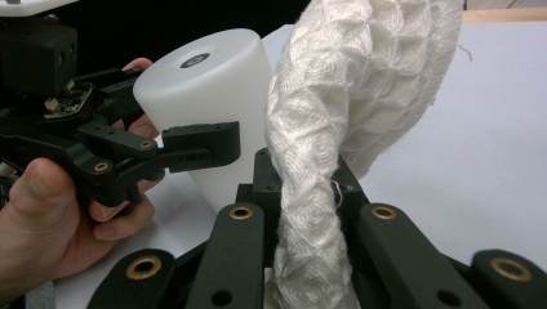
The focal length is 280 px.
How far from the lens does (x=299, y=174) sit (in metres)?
0.07

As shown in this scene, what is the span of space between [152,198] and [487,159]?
29.3 centimetres

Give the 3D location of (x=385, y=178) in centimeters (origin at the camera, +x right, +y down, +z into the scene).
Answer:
(8.4, 1.8, 21.1)

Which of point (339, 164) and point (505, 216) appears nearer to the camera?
point (339, 164)

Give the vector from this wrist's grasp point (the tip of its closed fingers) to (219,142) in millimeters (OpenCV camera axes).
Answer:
(-37, -13, 36)

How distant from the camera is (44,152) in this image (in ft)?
0.43

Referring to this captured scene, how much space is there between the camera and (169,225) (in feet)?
0.82

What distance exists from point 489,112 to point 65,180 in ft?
0.95

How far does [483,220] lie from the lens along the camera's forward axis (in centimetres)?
16.4

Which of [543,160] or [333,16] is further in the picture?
[543,160]

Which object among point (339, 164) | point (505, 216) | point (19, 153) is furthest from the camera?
point (505, 216)

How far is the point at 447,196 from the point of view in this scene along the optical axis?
18.3 centimetres

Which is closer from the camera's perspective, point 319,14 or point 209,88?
point 319,14

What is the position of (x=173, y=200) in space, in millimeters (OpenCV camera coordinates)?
(-98, 46, 276)

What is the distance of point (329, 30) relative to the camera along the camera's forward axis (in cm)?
7.6

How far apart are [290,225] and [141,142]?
97 millimetres

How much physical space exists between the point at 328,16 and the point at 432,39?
34mm

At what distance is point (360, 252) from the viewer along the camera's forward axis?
0.07 meters

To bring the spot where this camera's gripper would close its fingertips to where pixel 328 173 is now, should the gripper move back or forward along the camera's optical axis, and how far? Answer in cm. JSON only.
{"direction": "back", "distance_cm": 3.9}

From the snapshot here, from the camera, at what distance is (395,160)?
219 millimetres

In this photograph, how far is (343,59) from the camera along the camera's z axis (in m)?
0.07

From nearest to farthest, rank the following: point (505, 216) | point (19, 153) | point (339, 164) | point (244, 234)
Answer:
point (244, 234)
point (339, 164)
point (19, 153)
point (505, 216)

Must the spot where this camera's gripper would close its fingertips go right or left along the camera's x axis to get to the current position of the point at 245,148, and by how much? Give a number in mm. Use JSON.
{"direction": "left", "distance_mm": 25}

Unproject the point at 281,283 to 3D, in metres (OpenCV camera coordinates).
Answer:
(0.002, 0.033, 0.072)

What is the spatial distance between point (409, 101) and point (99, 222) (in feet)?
0.69

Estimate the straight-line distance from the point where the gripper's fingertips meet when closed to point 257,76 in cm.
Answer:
7.1
